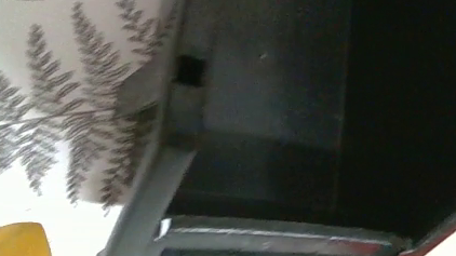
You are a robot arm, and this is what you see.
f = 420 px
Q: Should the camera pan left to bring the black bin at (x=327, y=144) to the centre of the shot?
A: no
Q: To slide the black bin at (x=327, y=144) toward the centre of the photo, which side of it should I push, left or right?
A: right
